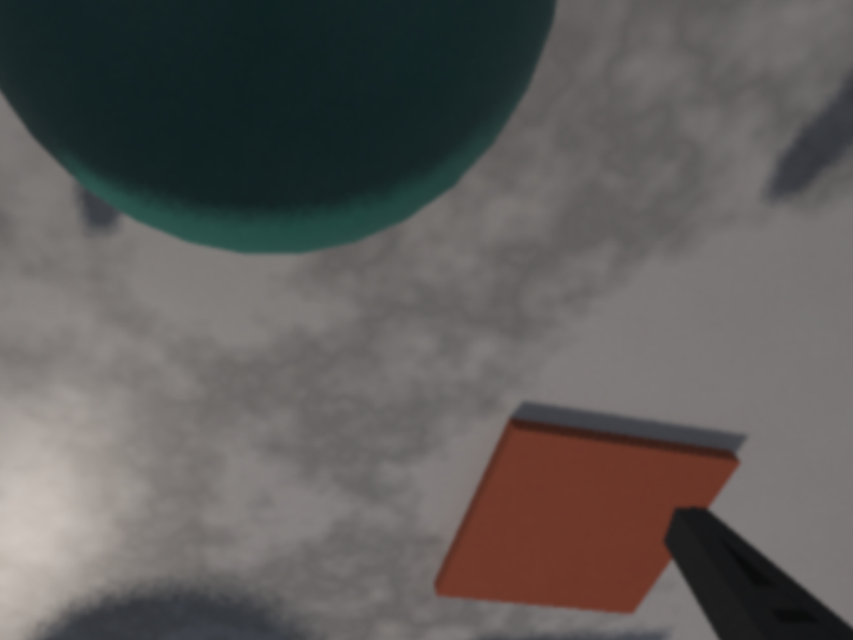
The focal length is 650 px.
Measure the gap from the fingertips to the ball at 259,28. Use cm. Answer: 7.6
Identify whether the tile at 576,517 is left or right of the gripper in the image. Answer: right
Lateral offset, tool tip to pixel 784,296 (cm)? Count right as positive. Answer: 8.9
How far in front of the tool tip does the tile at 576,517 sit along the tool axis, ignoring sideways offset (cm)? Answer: 3.4
